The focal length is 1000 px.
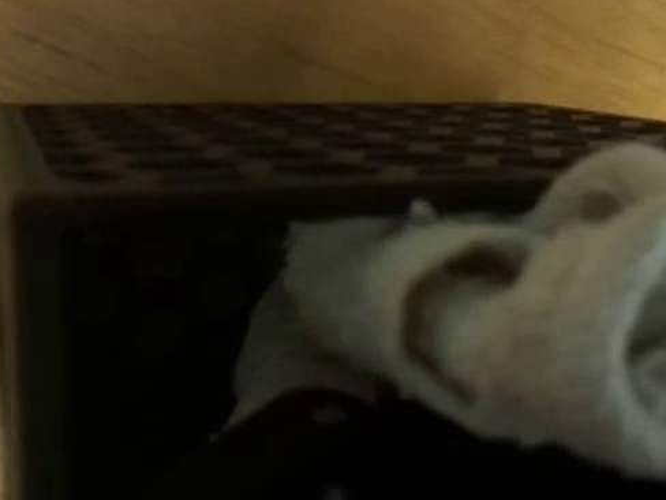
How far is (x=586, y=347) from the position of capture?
100mm

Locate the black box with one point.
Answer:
[209,191]

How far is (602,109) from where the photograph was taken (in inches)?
10.85

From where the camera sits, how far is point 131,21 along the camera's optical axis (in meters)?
0.225

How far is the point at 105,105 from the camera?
0.220m

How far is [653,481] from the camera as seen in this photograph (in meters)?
0.107

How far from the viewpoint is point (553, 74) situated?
26.8cm

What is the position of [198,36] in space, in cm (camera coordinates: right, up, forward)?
(-3.1, 5.0, 23.1)

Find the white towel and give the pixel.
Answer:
(658,301)

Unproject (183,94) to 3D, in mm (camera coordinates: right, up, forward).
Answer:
(-35, 36, 233)

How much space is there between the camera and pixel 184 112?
0.207 m

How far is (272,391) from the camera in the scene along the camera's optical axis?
0.131 m
